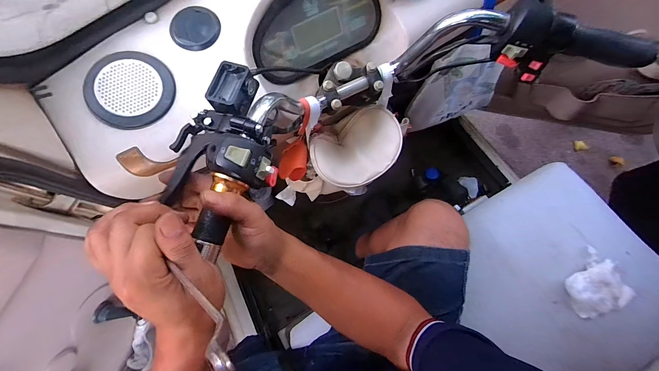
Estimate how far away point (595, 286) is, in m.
0.575
